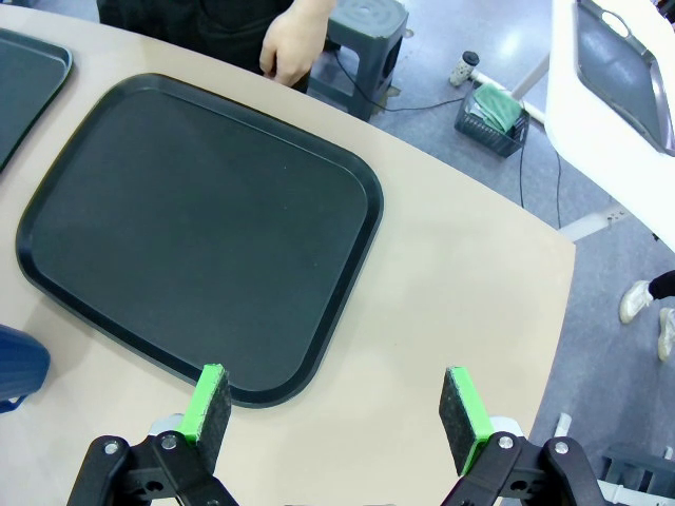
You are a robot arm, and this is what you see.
Which lies at a shorter distance from the camera: the spot at pixel (373, 109) or the spot at pixel (213, 236)?
Answer:
spot at pixel (213, 236)
Is the spot at pixel (438, 286) further back in the scene than the spot at pixel (430, 58)? (Y/N)
Answer:
N
please estimate depth for the spot at pixel (113, 383)
I need it in centimeters. Number only.
Answer:
30.0
What's the distance between the spot at pixel (430, 58) and the spot at pixel (213, 236), in centimeters? Number only.
Answer:
162.4
What's the length of the vector from the spot at pixel (460, 91) to the spot at pixel (373, 109), in centimeters? Number only.
Answer:
45.4
Depth order question: does the spot at pixel (460, 91) come after the spot at pixel (400, 142) going away from the camera? (Y/N)
Answer:
Y
